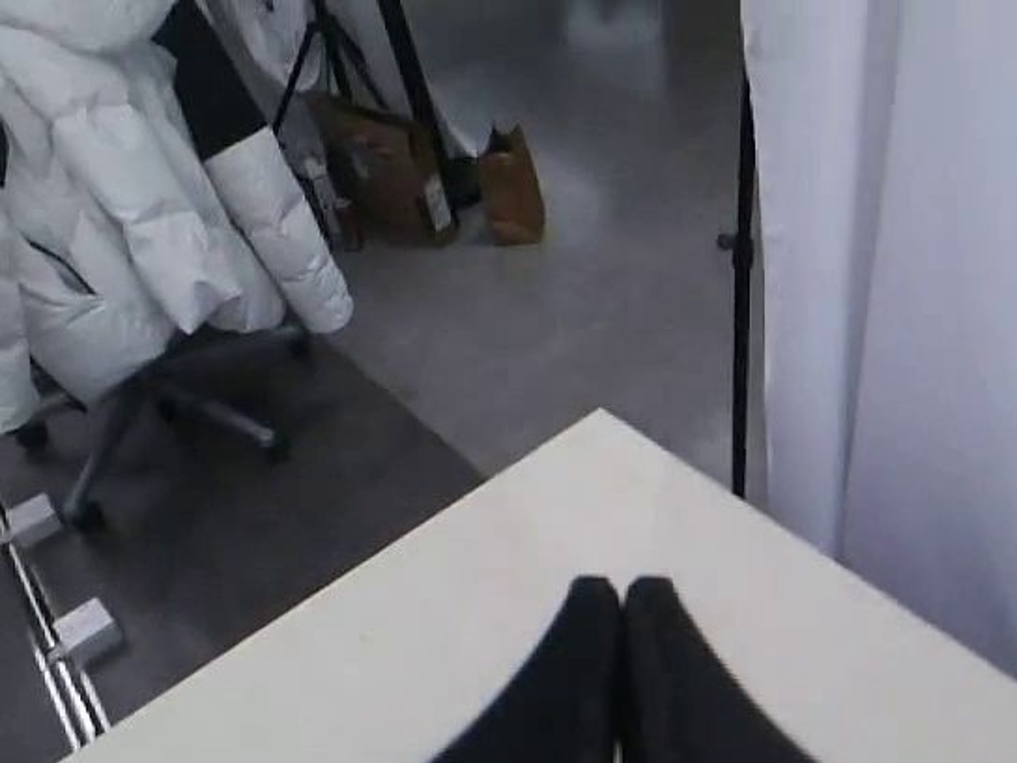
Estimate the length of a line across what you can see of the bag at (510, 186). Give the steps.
Real size: about 15.4 cm
Endpoints: (483, 193), (537, 180)
Size in the image = sqrt((537 - 483)^2 + (193 - 180)^2) = 56 px
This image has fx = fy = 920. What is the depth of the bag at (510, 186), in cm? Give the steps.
Distance from the camera = focal length * real size / size in the image = 920 * 15.4 / 56 = 253.0 cm
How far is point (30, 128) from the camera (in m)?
1.361
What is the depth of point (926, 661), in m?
0.678
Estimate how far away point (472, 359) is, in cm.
221.2
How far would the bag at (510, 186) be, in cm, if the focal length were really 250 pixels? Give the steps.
Distance from the camera = focal length * real size / size in the image = 250 * 15.4 / 56 = 68.8 cm
